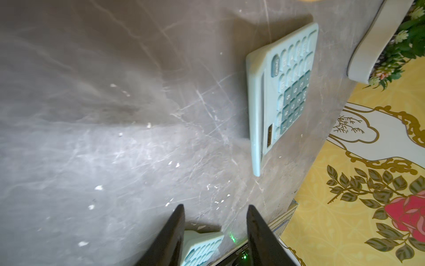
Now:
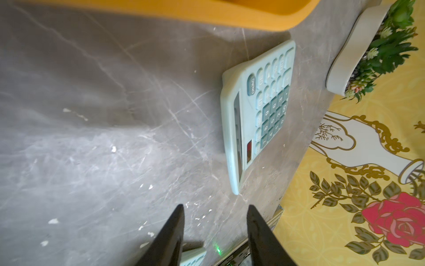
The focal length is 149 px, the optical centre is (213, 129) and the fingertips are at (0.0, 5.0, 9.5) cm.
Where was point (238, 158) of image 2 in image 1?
[260, 139]
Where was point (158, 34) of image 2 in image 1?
[189, 15]
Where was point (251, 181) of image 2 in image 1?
[268, 170]
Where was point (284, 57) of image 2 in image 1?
[306, 39]
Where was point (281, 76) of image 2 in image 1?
[303, 60]
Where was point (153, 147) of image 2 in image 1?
[182, 126]
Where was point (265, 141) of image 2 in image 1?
[285, 127]
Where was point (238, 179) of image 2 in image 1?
[260, 161]
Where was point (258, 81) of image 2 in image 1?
[281, 63]
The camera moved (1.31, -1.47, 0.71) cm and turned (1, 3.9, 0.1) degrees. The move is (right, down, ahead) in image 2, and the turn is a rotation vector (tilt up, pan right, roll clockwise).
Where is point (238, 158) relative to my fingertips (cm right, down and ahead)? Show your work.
Same point in image 1: (260, 139)
Lens distortion: small, but non-square pixels can throw off triangulation
Depth ~ 13.8 cm
Right of the camera = (x - centre x) * depth / focal length = (238 - 213) * 13.8 / 149 = 2.3 cm
Down from the camera = (y - centre y) * depth / focal length = (158 - 129) * 13.8 / 149 = 2.7 cm
Offset = (right, down, depth) - fingertips = (2.3, 2.7, 13.8) - (0.0, 5.0, 9.5) = (2.3, -2.3, 4.3) cm
If I closed now, would that point be between the fingertips? no
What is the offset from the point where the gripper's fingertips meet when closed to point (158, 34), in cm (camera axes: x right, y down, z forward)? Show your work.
Same point in image 1: (189, 15)
Lens distortion: small
With the camera's turn undone = (189, 15) rotated by (-1, -3.9, -0.1) degrees = (179, 18)
Shift in x = 179 - 158 = 21 px
Pixels from centre = 179 - 213 = -34 px
Depth = (focal length * move right - pixels from centre * move ahead) / shift = (149 * 1.31 - (-34) * 0.71) / 21 = (195.19 - (-24.14)) / 21 = 219.33 / 21 = 10.4 cm
Right of the camera ~ -3.9 cm
Down from the camera ~ -6.2 cm
Offset = (right, down, depth) - fingertips = (-3.9, -6.2, 10.4) - (0.0, 5.0, 9.5) = (-3.9, -11.2, 0.9) cm
If I closed now, would that point be between the fingertips? no
